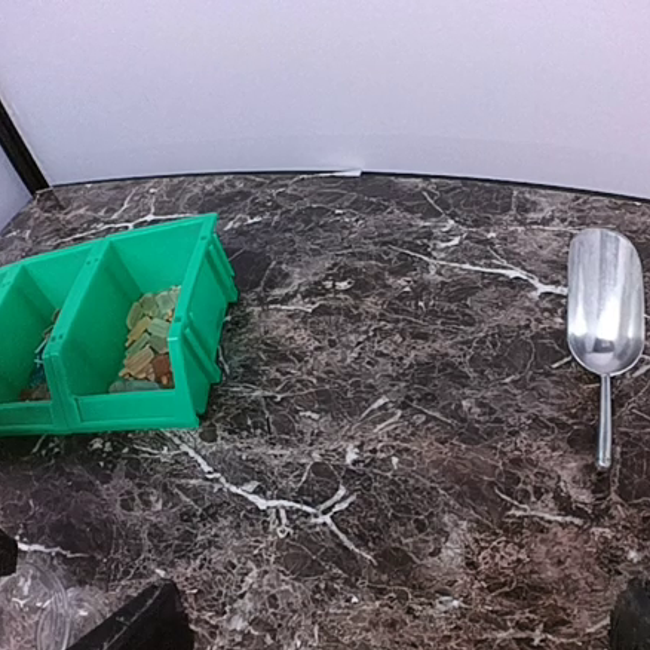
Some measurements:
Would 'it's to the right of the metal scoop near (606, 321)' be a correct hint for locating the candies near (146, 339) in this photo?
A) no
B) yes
A
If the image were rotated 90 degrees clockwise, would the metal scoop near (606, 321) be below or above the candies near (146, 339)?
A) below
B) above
A
